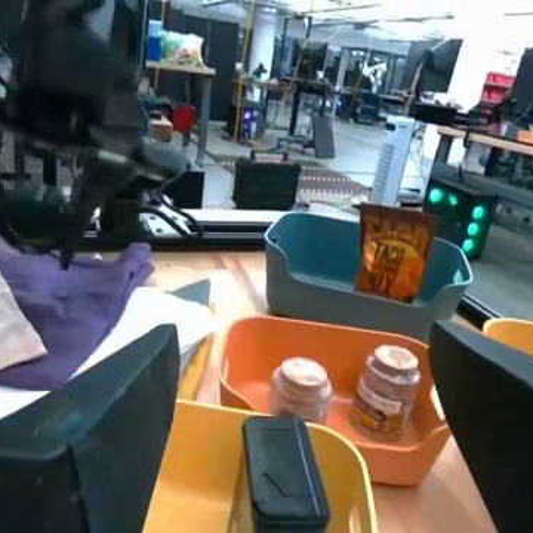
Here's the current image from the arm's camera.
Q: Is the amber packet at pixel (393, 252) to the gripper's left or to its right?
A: right
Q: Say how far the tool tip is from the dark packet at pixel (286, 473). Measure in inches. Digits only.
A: 4.4
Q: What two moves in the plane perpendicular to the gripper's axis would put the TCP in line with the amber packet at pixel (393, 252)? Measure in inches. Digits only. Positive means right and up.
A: 5.0, -4.0
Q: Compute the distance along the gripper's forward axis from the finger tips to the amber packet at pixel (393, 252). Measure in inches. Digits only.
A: 14.5
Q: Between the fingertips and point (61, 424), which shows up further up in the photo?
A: the fingertips
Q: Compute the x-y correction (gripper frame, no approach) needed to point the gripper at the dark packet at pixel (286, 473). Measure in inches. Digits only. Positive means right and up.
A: 0.1, -3.7
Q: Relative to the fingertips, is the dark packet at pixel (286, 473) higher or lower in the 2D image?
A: lower
